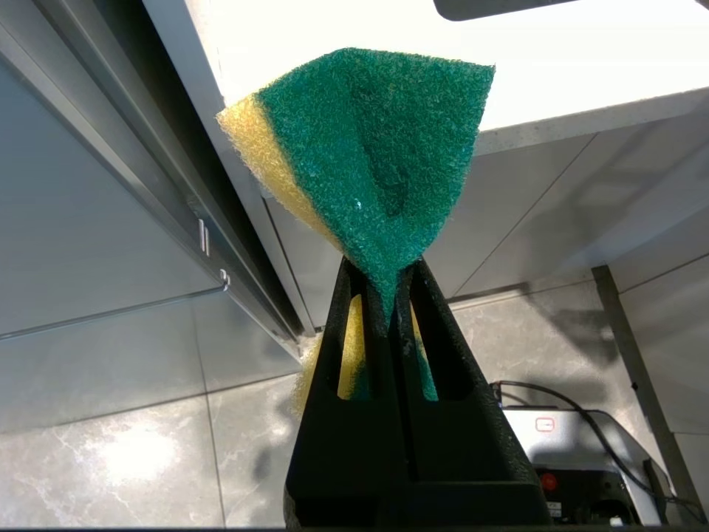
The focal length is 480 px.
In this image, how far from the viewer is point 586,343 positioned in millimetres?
1158

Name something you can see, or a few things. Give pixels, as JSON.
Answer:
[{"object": "green-and-yellow sponge", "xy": [371, 148]}]

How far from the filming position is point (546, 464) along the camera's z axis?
0.836 meters

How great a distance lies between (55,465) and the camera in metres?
1.022

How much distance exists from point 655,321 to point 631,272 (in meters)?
0.112

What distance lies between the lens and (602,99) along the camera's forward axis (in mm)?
365

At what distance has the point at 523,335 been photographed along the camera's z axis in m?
1.161

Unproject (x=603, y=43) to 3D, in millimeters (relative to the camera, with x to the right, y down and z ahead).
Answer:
(196, -174, 381)

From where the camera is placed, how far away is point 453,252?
71.1 centimetres

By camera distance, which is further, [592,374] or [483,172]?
[592,374]

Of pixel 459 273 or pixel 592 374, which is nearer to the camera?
pixel 459 273

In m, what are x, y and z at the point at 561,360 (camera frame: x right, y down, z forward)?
(0.490, 0.224, 1.140)

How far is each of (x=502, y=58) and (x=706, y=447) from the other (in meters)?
0.977

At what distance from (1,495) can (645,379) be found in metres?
1.433

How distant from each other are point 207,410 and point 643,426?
38.85 inches

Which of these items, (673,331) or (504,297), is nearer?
(673,331)

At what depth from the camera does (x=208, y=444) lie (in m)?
1.047

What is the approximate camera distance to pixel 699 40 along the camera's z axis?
0.385m
